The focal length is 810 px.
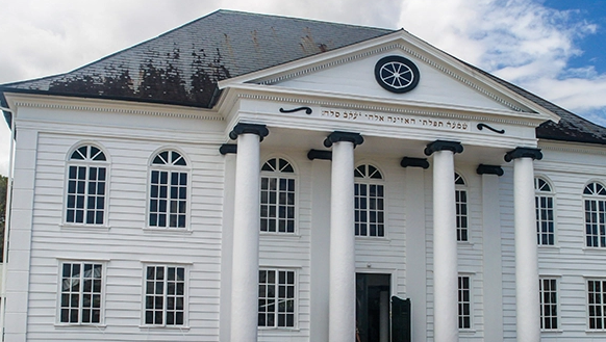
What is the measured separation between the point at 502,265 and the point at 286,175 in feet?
23.8

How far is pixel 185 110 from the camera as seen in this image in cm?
2264

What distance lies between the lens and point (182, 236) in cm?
2234

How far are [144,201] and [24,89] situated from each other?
425cm

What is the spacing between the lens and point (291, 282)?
23.0 metres

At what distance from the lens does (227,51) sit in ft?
83.3

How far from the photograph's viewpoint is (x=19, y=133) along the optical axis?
2181cm

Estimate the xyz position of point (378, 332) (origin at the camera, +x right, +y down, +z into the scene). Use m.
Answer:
(2.26, 4.83, 24.06)

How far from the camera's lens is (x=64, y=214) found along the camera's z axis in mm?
21776

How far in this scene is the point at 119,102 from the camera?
22.3 m

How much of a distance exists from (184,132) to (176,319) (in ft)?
17.0

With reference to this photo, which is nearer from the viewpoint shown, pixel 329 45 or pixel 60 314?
pixel 60 314

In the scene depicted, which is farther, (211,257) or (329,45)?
(329,45)

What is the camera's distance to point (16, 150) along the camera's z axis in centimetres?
2169

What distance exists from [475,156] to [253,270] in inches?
321

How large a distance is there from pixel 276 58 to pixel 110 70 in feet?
16.7

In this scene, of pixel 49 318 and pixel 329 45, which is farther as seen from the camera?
pixel 329 45

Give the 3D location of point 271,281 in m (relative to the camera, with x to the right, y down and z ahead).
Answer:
(-0.90, 3.12, 22.87)

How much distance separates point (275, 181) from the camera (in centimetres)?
2343

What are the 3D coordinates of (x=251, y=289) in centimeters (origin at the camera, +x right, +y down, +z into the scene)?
(-128, 295, 2010)

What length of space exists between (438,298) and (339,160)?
15.3ft
